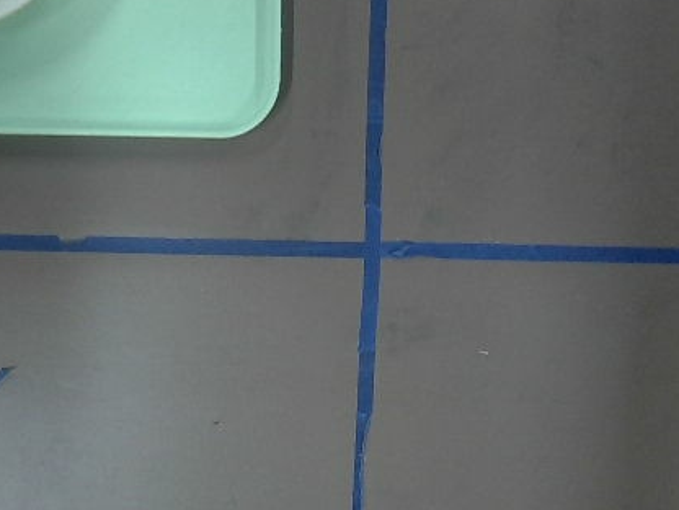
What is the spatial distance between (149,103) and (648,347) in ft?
1.113

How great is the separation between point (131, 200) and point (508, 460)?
28.5 cm

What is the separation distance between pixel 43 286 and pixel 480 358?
0.272 metres

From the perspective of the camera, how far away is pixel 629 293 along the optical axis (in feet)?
1.575

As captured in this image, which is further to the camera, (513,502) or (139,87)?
(513,502)

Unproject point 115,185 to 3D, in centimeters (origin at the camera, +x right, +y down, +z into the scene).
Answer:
(-13.4, -4.2, 44.8)

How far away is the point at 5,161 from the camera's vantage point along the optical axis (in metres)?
0.441

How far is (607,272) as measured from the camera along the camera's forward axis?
0.478 m

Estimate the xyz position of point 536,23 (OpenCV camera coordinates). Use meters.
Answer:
(0.114, -0.134, 0.462)

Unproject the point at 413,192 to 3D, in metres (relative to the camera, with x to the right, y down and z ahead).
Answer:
(0.044, -0.037, 0.464)

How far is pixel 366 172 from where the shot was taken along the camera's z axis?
0.460 metres

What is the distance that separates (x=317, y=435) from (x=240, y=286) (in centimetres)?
10.5

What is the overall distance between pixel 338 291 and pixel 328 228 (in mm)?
39

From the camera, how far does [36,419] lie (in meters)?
0.454

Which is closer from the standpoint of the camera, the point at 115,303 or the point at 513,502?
the point at 115,303

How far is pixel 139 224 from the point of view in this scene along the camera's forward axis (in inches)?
17.75

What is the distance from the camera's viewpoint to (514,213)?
47.0 centimetres

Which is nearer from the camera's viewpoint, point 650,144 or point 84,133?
point 84,133

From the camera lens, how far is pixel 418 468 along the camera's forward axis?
0.478 meters

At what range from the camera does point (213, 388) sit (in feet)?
1.518
